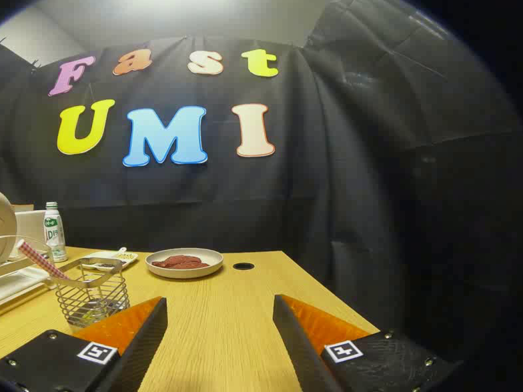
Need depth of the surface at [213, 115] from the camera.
approximately 91.3cm
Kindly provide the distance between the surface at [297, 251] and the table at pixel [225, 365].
approximately 76.8cm
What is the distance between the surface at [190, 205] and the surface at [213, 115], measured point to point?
approximately 47.9cm
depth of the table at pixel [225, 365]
approximately 15.3cm
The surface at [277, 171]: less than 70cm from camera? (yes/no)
no
